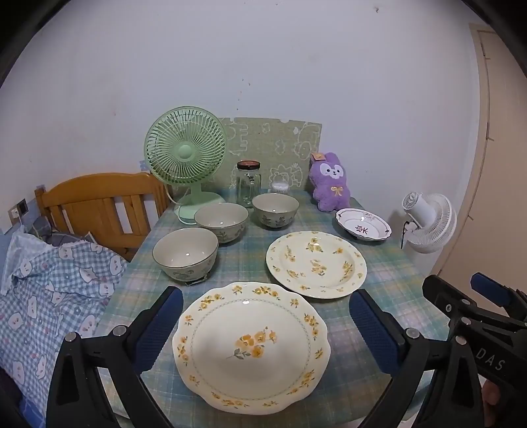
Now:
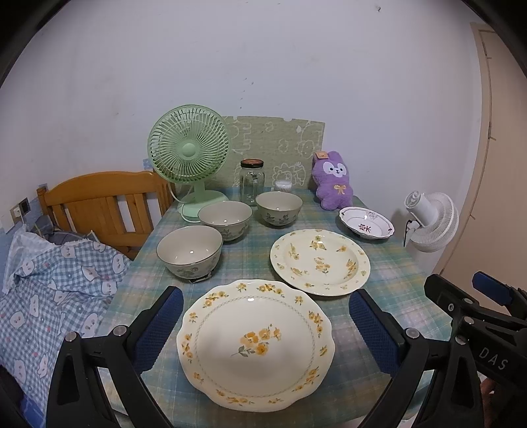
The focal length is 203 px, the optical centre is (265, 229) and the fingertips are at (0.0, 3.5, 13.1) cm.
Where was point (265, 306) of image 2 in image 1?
[260, 308]
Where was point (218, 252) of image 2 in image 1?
[214, 255]
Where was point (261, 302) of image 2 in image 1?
[257, 304]
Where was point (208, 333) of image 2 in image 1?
[204, 335]
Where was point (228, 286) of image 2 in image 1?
[223, 289]
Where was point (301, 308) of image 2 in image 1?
[297, 311]
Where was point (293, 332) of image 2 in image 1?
[288, 334]
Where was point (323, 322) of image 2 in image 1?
[319, 325]
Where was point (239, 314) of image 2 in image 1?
[234, 317]
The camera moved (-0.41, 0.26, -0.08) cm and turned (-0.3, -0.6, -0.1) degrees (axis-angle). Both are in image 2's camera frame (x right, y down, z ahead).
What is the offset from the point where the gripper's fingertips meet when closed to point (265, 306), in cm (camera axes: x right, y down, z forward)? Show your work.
Same point in image 1: (260, 308)
Lens distortion: small
Without the rotation = (260, 308) rotated by (0.3, 0.6, 0.1) degrees = (262, 307)
Shift in x = 262 - 265 = -3 px, too small to triangulate
Depth by eye ≈ 31.7 cm
Right of the camera ≈ 0.0 cm
Down from the camera ≈ 12.5 cm
From the fingertips = (right, down, depth) - fingertips = (0.0, 12.5, 31.7) - (0.0, 3.5, 13.1) = (0.0, 9.0, 18.6) cm
Is that point where the fingertips would close? no
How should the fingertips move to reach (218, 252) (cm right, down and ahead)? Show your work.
Same point in image 1: (214, 255)
Lens distortion: small
Without the rotation = (214, 255) rotated by (0.3, 0.6, 0.1) degrees = (216, 254)
Shift in x = 216 - 218 = -2 px, too small to triangulate
Depth by eye ≈ 34.4 cm
Right of the camera ≈ -8.1 cm
Down from the camera ≈ 4.0 cm
From the fingertips = (right, down, depth) - fingertips = (-8.1, 4.0, 34.4) - (0.0, 3.5, 13.1) = (-8.1, 0.5, 21.3) cm
Is that point where the fingertips would close? no
